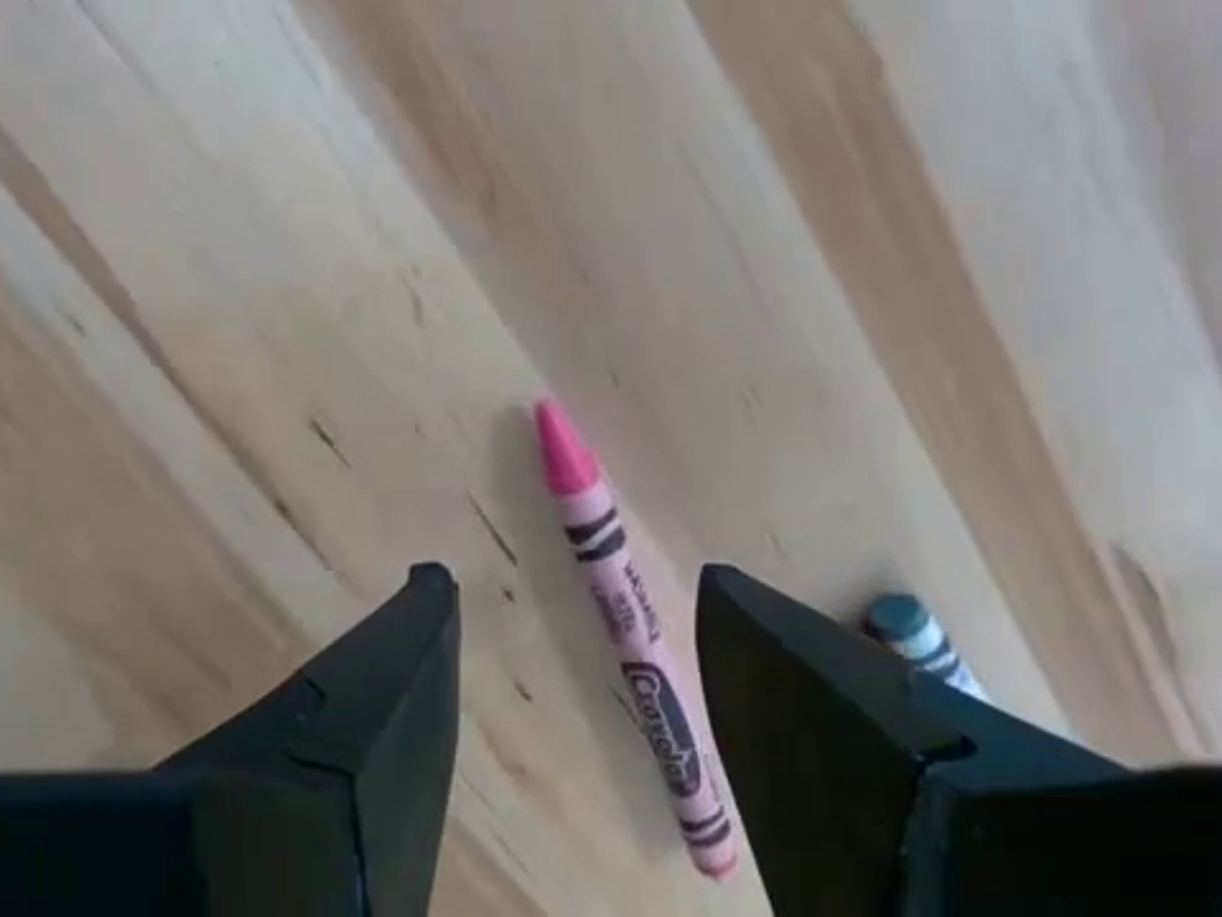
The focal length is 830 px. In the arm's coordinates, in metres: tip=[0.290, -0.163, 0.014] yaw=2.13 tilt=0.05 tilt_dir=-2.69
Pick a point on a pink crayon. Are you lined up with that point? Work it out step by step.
Pink crayon: at (632, 645)
Spot straight below the gripper: (578, 534)
Error right in the image: about 0.010 m
Error up in the image: about -0.020 m
Image right, in the arm's axes = (cos(yaw), sin(yaw)) = (cos(2.13), sin(2.13)) = (-0.531, 0.848)
Image up, in the arm's axes = (-sin(yaw), cos(yaw)) = (-0.848, -0.531)
Move = error right * image right + error up * image up = 0.010 * (-0.531, 0.848) + (-0.020) * (-0.848, -0.531) = (0.012, 0.019) m
New position = tip + move = (0.290, -0.163) + (0.012, 0.019) = (0.302, -0.144) m
Distance to move = sqrt(0.012^2 + 0.019^2) = 0.022 m
Lined up (within 0.02 m)? 0.022 >= 0.02, so no
